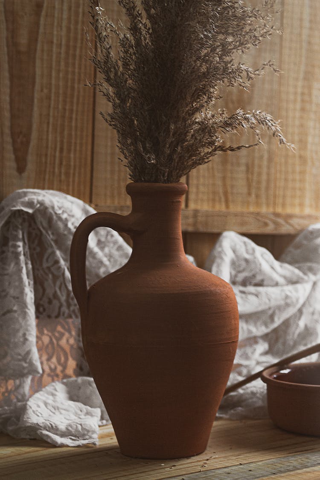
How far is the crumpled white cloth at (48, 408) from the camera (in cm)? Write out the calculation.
Endpoints: (0, 412), (106, 412)
Actual span ~ 11.5 cm
Span in the image = 106 - 0 = 106 px
Focal length ~ 1240 px
Depth = focal length * actual span / span in the image = 1240 * 11.5 / 106 = 134.5 cm
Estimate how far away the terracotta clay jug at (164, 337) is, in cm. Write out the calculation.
Endpoints: (131, 182), (183, 458)
Actual span ~ 27.9 cm
Span in the image = sqrt((183 - 131)**2 + (458 - 182)**2) = 281 px
Depth = focal length * actual span / span in the image = 1240 * 27.9 / 281 = 123.1 cm
